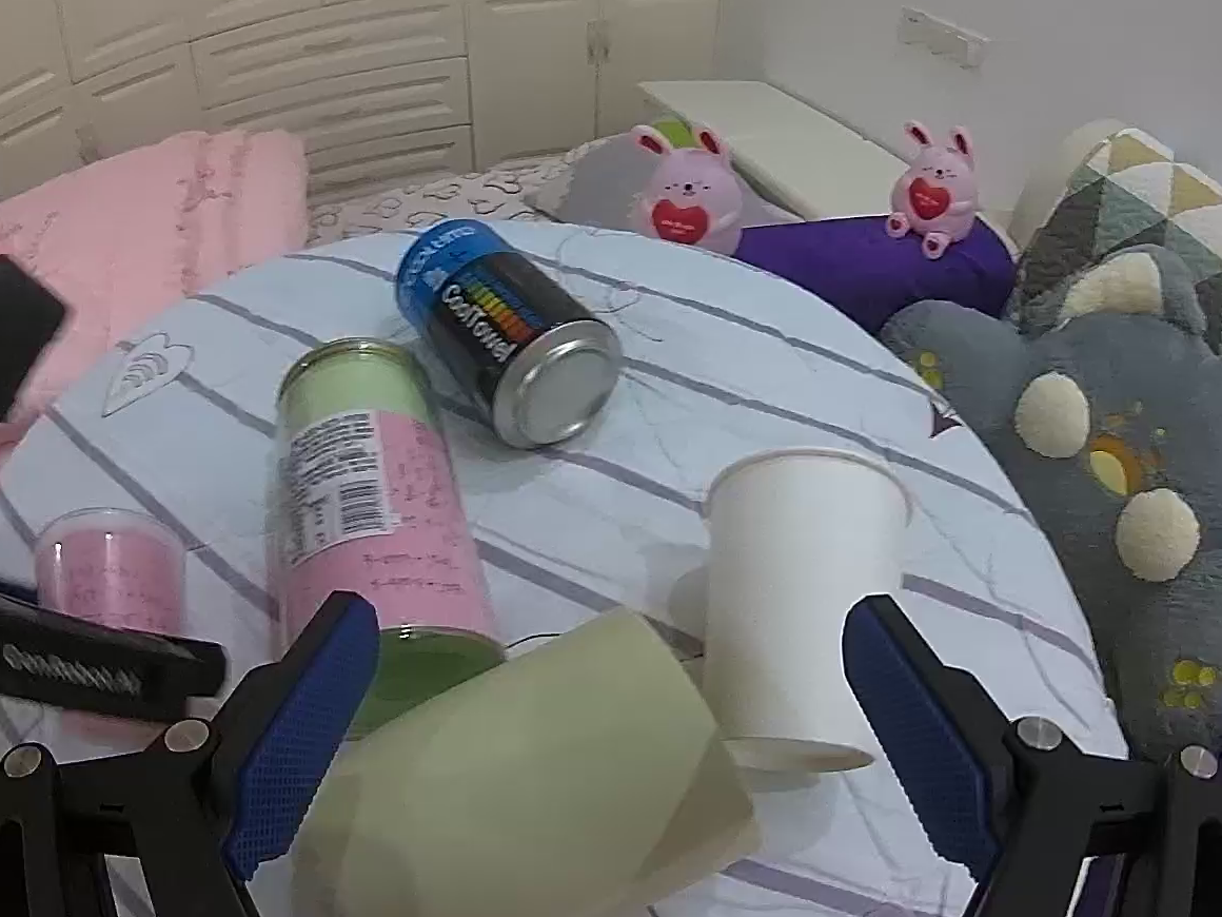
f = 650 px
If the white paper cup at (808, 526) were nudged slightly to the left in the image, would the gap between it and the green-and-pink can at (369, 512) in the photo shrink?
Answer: yes
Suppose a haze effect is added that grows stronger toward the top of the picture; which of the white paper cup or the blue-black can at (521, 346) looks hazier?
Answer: the blue-black can
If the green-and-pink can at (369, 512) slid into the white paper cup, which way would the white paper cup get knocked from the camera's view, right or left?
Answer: right
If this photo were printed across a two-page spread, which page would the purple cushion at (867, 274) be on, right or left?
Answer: right
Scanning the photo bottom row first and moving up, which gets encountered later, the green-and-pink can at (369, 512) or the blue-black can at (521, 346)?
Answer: the blue-black can
